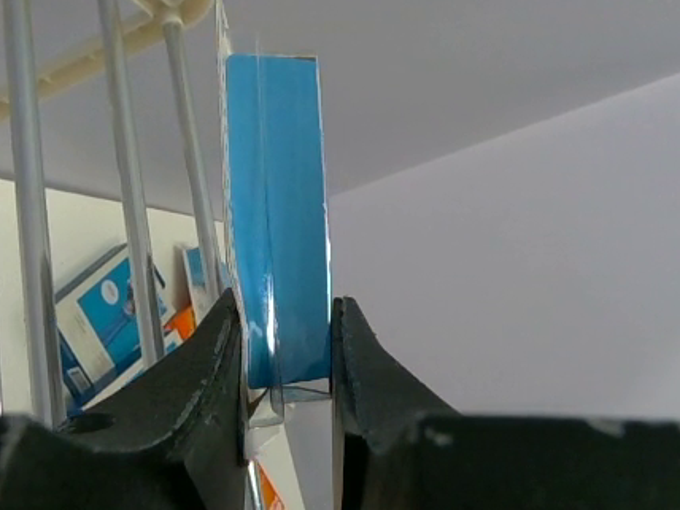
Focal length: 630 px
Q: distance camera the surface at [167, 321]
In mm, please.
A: The camera is 801 mm from the surface at [167, 321].
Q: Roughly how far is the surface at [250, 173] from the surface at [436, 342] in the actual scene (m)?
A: I'd say 0.967 m.
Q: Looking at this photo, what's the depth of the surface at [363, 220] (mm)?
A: It's about 1118 mm away.
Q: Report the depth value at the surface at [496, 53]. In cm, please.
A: About 70.2 cm.
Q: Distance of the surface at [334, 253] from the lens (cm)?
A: 113.3 cm from the camera.
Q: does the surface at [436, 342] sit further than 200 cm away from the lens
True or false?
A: false
